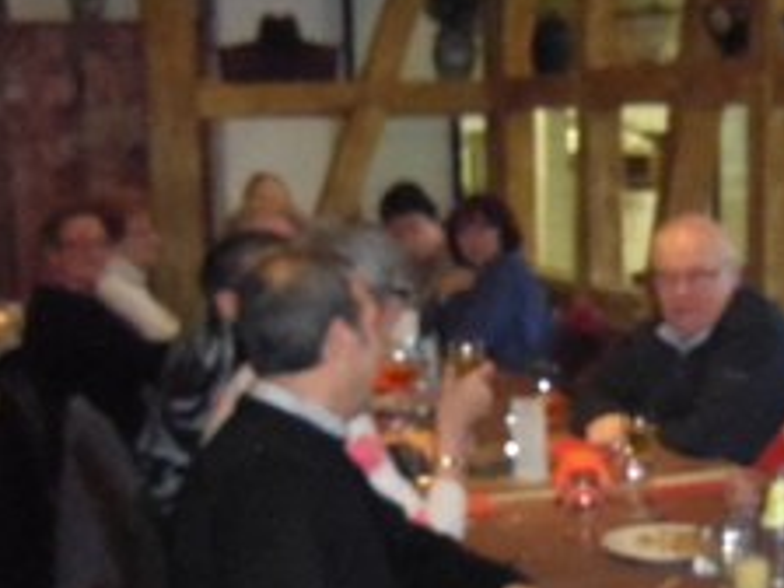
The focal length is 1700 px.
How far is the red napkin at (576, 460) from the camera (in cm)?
345.6
